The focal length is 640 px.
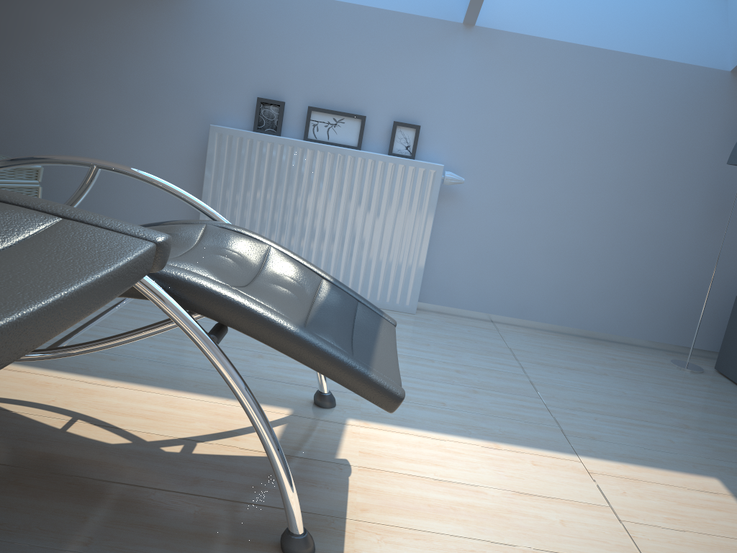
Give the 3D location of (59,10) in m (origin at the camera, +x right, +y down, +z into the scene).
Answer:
(-1.56, -1.34, 3.22)

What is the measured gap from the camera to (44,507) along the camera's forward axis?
4.44 ft

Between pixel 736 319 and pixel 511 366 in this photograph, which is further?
pixel 736 319

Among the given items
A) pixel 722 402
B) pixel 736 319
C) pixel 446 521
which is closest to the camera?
pixel 446 521

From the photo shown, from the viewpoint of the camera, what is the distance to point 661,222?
3.42 metres

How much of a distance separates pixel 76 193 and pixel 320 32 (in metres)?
1.74

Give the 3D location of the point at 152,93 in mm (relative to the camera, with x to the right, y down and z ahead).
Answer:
(-1118, -947, 3298)

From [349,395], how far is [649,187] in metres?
2.14

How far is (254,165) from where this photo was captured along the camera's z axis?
10.7ft

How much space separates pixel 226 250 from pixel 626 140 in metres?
2.46

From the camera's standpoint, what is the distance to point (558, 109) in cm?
330

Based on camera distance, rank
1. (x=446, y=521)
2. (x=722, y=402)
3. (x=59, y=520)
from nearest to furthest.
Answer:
(x=59, y=520), (x=446, y=521), (x=722, y=402)

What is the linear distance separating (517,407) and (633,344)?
5.01 feet

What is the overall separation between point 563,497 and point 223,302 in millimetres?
1116

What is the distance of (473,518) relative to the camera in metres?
1.59

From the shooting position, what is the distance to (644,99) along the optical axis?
328 cm

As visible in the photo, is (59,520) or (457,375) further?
(457,375)

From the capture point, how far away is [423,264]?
3350mm

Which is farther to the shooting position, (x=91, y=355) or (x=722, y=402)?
(x=722, y=402)

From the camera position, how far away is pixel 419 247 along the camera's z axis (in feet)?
10.9

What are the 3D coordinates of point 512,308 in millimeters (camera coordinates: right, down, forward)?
(793, 177, 3527)

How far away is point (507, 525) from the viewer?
159 cm

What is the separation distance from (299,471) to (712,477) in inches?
53.4
